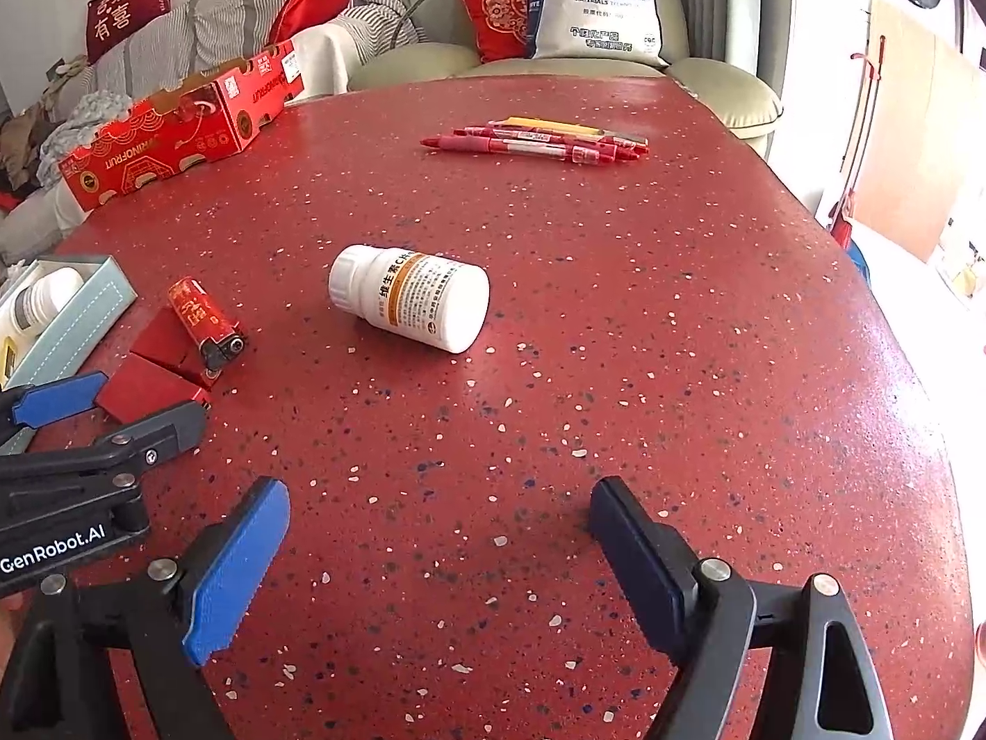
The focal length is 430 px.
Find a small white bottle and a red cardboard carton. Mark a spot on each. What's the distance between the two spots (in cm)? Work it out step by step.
Small white bottle: pixel (432, 300), depth ≈ 14.4 cm
Red cardboard carton: pixel (216, 112), depth ≈ 34.4 cm
Difference across the image ≈ 33.1 cm
Depth difference = 34.4 - 14.4 = 20.0 cm
Total distance = sqrt(difference across the image^2 + depth difference^2) = sqrt(33.1^2 + 20.0^2) = 38.7 cm
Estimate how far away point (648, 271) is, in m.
0.18
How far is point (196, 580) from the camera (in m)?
0.07
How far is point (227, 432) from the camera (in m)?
0.15
